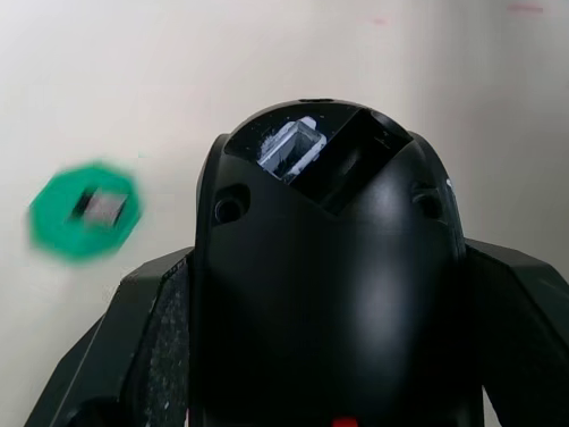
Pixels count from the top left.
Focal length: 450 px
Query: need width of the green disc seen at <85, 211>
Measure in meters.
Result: 0.045 meters or so.
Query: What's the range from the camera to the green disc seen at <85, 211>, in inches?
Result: Approximately 7.3 inches.
